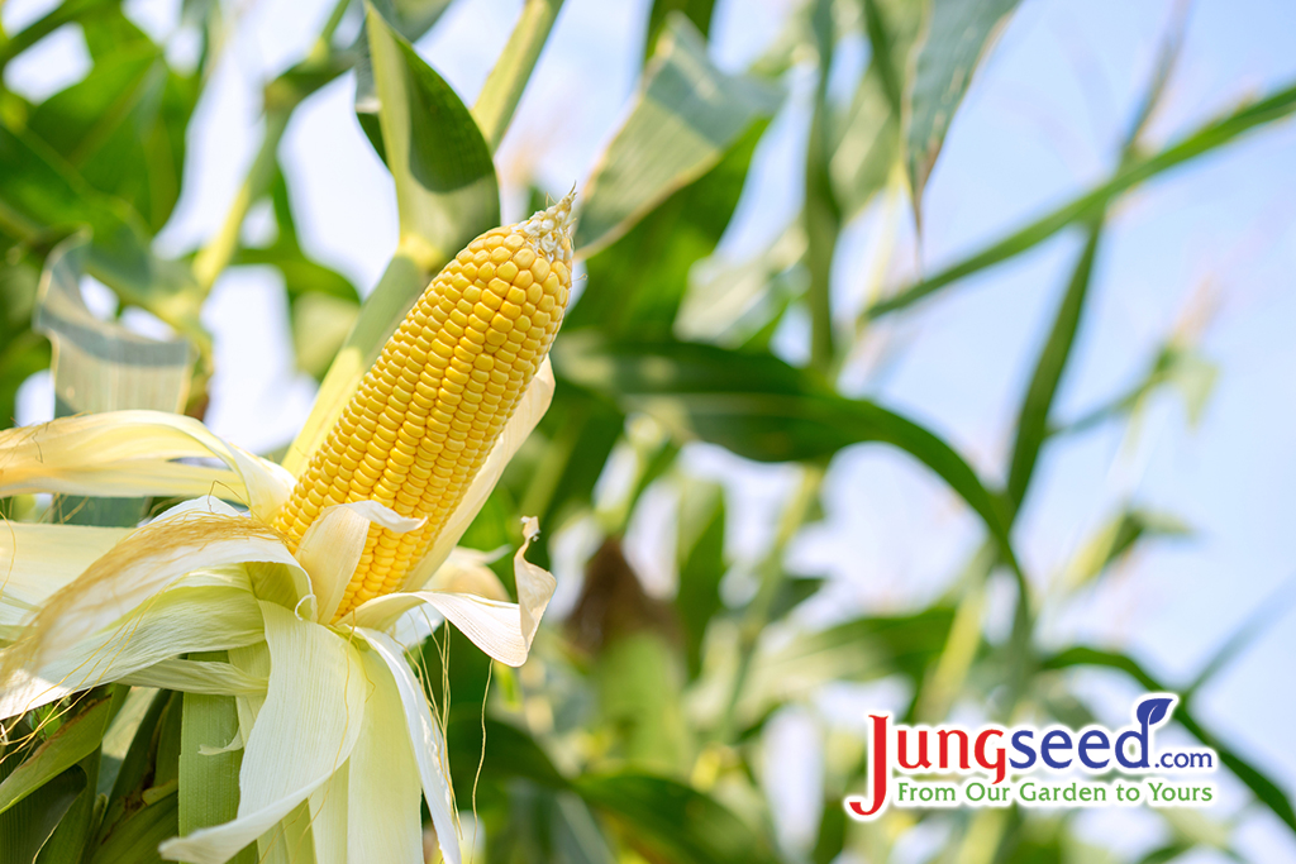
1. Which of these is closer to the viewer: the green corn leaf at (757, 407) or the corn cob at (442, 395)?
the corn cob
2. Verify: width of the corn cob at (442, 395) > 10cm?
no
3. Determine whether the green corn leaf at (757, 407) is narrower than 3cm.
no
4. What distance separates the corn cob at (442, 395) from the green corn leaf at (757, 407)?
312mm
